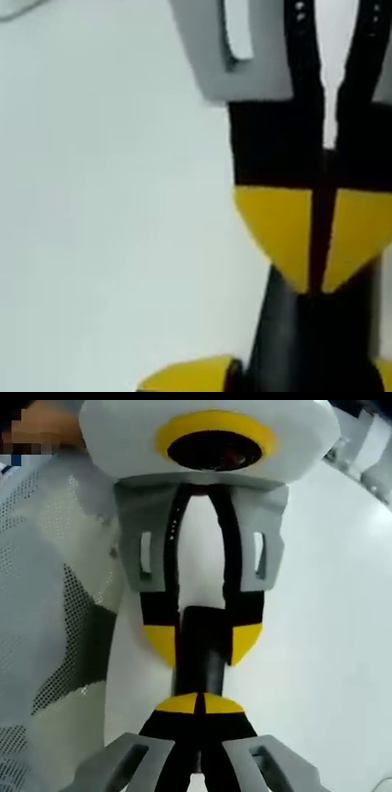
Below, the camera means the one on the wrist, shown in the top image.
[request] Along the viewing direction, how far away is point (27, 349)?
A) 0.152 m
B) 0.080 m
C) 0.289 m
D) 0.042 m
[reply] A
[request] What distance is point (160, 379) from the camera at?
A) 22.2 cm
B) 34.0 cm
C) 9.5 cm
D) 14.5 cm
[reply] C
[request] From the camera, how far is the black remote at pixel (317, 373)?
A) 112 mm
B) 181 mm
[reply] A
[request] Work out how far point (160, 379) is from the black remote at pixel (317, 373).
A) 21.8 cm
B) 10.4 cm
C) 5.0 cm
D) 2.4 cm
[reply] C
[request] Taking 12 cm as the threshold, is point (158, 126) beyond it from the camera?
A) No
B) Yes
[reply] B
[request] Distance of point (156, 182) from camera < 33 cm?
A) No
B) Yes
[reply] B
